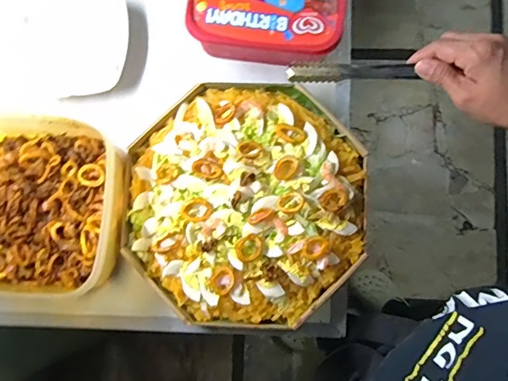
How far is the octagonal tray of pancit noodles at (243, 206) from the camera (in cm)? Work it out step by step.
Edges: (245, 83), (243, 330)
Real size ≈ 30.8 cm
Size in pixels = √((245 - 243)² + (330 - 83)²) = 247 px
Focal length ≈ 460 px
Distance from the camera = focal length · real size / size in pixels = 460 · 30.8 / 247 = 57.4 cm
